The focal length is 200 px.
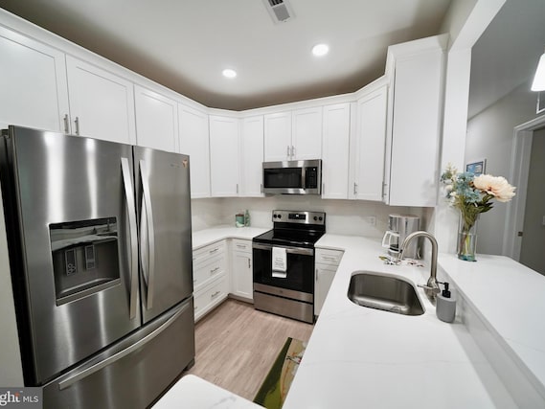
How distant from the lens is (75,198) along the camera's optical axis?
1.04m

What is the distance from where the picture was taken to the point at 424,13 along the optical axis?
4.37 feet

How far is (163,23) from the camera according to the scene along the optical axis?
4.90ft

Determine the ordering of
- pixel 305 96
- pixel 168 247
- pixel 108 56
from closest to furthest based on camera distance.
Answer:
pixel 168 247, pixel 108 56, pixel 305 96

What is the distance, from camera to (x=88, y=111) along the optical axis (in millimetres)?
1544

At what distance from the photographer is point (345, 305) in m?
1.02

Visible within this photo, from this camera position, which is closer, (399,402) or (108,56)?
(399,402)

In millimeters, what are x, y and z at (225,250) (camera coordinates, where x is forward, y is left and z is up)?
(2585, 580, -584)

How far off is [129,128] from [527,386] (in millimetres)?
2570

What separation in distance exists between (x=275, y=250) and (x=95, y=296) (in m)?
1.50

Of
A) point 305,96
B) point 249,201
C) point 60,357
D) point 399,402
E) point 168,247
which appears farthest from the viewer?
point 249,201

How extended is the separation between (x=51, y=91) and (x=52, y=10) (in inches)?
22.6

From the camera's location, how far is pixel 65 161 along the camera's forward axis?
1.01 metres

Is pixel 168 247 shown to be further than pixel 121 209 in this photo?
Yes

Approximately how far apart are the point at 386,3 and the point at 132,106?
2.08 meters

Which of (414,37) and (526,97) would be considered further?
(526,97)

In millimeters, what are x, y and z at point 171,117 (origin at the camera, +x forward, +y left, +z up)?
(2167, 1041, 913)

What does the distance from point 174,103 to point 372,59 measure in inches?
79.8

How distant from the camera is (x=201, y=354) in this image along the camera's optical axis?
188 cm

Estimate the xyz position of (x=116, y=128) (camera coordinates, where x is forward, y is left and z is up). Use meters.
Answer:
(1.71, 1.26, 0.62)

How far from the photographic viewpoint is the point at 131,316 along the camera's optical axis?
1.27 meters

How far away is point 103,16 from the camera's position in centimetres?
146

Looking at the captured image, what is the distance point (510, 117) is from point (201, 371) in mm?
4489
